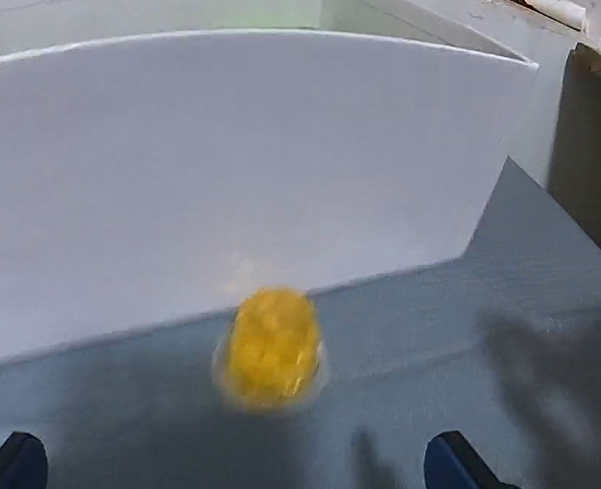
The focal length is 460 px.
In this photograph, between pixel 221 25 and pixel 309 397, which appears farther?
pixel 221 25

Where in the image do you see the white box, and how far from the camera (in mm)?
[158, 174], 137 mm

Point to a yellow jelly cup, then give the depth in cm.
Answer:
[271, 357], 15.5 cm

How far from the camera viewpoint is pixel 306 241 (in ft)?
0.623

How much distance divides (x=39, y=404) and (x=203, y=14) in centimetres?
27.3

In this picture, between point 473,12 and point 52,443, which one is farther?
point 473,12

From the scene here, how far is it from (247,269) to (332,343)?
4.8cm

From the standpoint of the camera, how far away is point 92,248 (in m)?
0.144

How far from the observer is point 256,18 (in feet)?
1.028

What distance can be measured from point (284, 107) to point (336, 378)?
10.6 centimetres

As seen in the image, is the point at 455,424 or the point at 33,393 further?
the point at 455,424

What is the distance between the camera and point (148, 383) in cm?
16.2

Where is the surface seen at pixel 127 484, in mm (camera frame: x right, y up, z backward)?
(-56, -79, -129)

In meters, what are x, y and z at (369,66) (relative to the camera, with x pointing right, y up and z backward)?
(0.024, 0.060, -0.145)

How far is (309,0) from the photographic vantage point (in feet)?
1.053

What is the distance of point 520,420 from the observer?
177mm

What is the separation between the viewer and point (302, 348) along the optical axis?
153 millimetres

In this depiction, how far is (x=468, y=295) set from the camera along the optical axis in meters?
0.234

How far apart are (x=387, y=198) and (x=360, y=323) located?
0.057m
